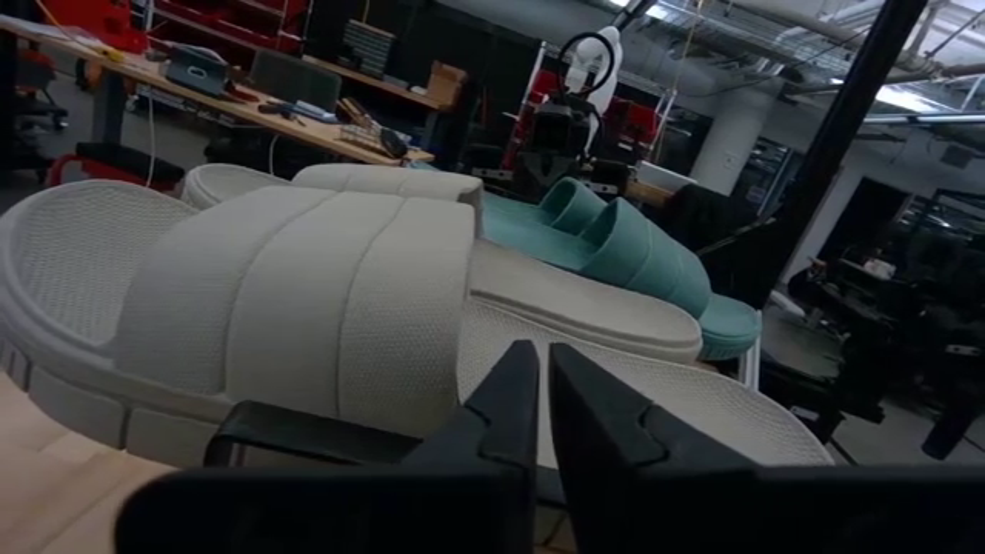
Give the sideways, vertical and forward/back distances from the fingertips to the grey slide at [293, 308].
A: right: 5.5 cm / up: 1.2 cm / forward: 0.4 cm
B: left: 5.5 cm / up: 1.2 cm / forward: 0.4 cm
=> B
